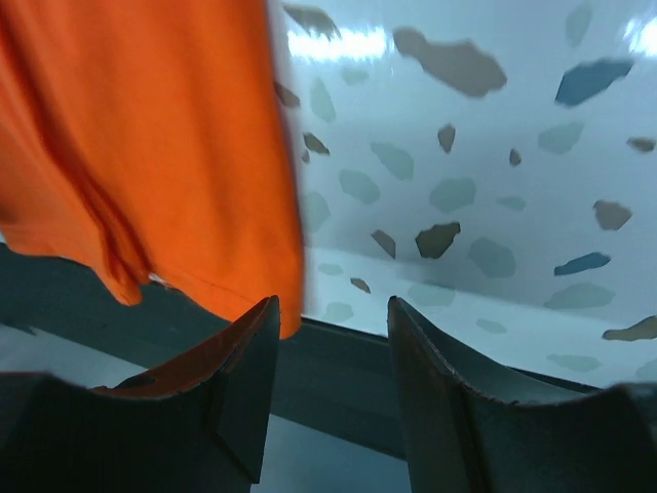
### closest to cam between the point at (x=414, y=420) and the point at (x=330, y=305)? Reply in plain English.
Of the point at (x=414, y=420) and the point at (x=330, y=305), the camera is closer to the point at (x=414, y=420).

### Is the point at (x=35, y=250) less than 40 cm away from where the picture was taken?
Yes.

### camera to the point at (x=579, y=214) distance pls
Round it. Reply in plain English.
The estimated depth of the point at (x=579, y=214) from the camera is 12 cm.

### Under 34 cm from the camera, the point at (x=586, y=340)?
Yes.

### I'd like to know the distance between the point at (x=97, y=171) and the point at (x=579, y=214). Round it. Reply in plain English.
Taking depth into account, the point at (x=97, y=171) and the point at (x=579, y=214) are 19 cm apart.

